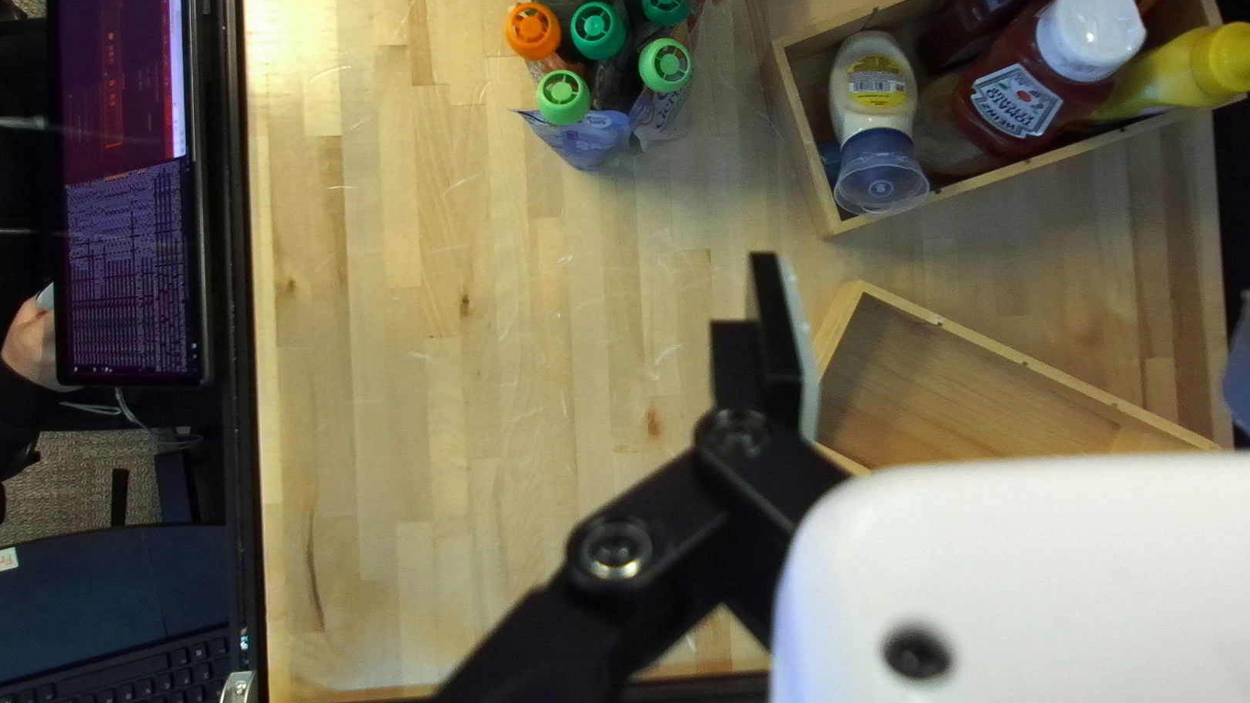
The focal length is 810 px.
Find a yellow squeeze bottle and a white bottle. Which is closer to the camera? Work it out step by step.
Yellow squeeze bottle: pixel (1202, 69), depth ≈ 47.0 cm
White bottle: pixel (882, 188), depth ≈ 54.8 cm
Compare the depths: 47.0 < 54.8
Closer: yellow squeeze bottle
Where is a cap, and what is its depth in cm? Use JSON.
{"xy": [1088, 29], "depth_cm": 44.4}
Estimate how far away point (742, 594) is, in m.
0.11
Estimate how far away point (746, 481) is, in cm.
9.7
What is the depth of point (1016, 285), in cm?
64.6
